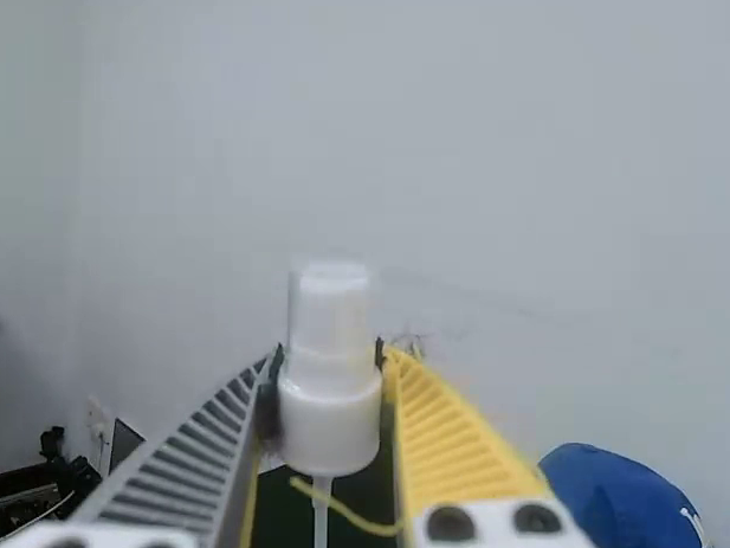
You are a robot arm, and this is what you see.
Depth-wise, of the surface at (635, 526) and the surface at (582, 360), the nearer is the surface at (635, 526).
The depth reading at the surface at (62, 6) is 1.327 m.
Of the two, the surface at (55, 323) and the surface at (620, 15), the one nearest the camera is the surface at (620, 15).
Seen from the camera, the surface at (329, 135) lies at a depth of 0.826 m.
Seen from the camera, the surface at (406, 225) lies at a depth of 0.743 m.
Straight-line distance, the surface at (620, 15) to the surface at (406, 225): 0.340 m.
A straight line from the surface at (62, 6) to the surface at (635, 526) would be 1.583 m long.
